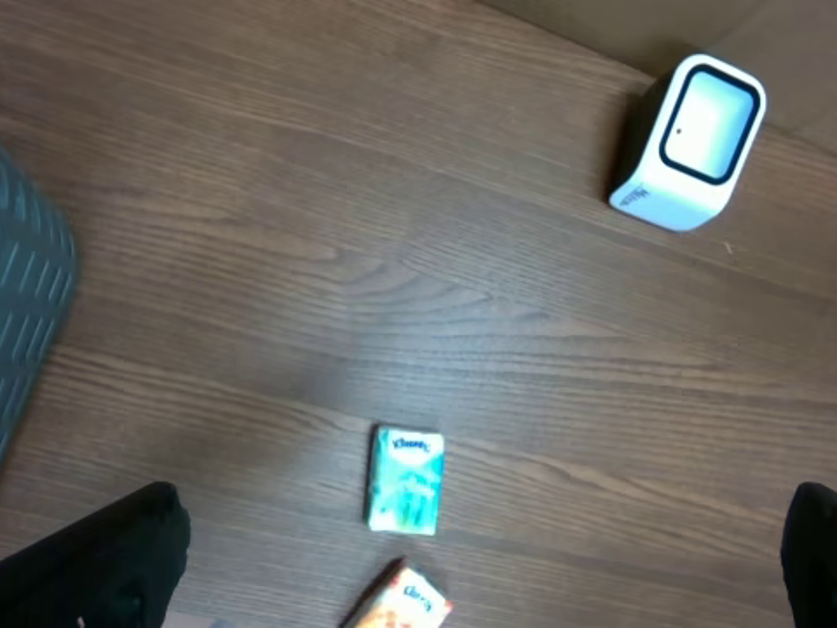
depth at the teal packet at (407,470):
41.8 cm
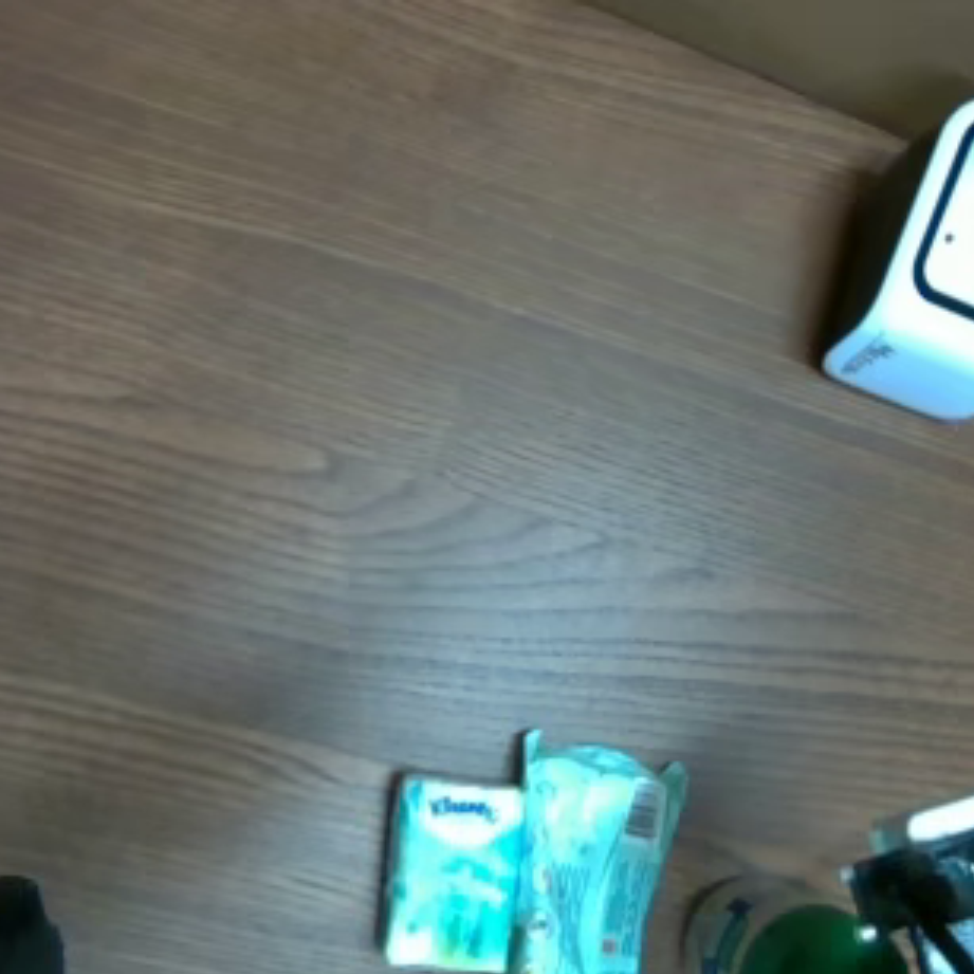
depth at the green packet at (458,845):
41.8 cm
